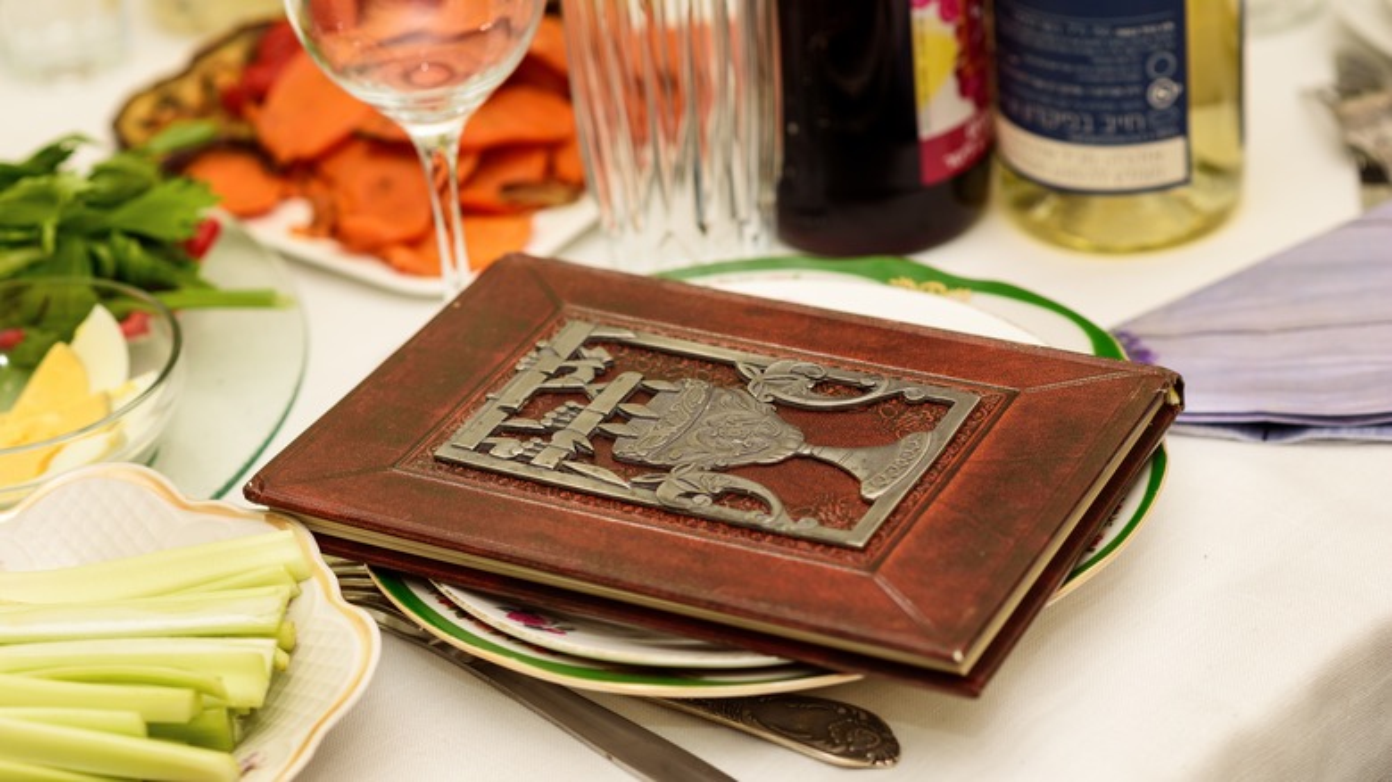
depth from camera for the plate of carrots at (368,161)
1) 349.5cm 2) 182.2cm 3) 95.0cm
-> 3) 95.0cm
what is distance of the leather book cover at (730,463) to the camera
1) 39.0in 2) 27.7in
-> 2) 27.7in
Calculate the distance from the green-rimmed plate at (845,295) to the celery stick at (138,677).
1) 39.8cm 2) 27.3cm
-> 2) 27.3cm
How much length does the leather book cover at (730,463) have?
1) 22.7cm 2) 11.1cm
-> 1) 22.7cm
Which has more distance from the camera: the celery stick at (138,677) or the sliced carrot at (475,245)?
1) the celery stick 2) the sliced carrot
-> 2) the sliced carrot
